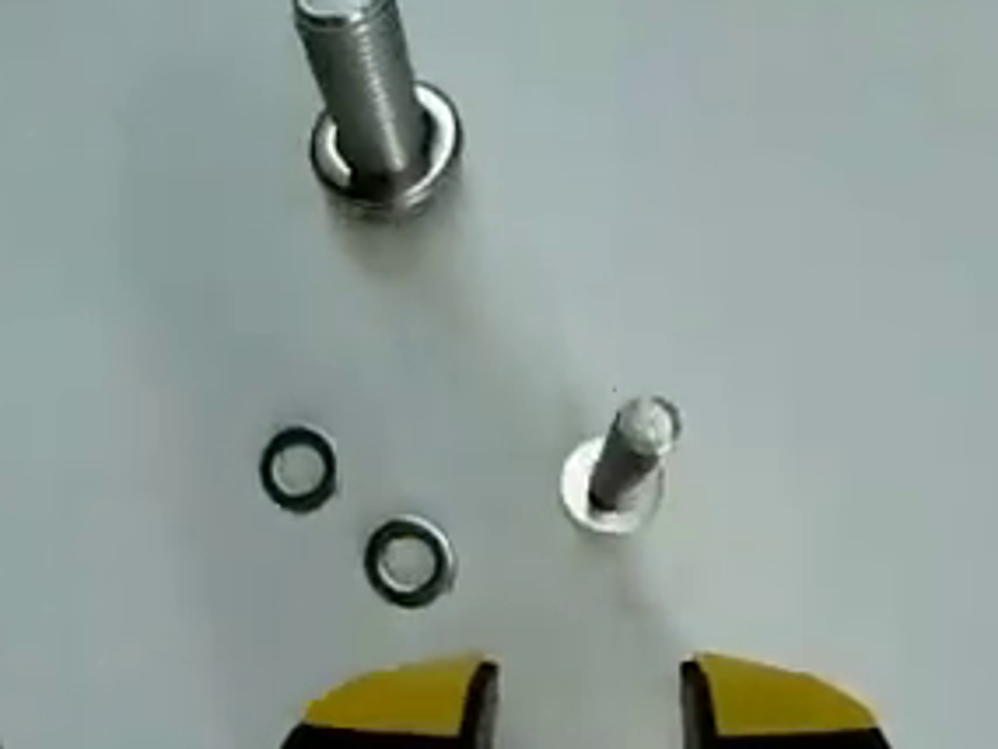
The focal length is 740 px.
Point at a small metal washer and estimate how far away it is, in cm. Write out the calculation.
Location: (390, 530)
Opposite edges: (377, 529), (441, 593)
Apparent span = sqrt((441 - 377)^2 + (593 - 529)^2) = 91 px
Actual span: about 1.9 cm
Distance from the camera = focal length * actual span / apparent span = 740 * 1.9 / 91 = 15.5 cm
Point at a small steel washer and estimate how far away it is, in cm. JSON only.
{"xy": [299, 439], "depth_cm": 15.8}
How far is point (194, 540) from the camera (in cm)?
15.0
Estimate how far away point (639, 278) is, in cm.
17.3
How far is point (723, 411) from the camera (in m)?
0.161
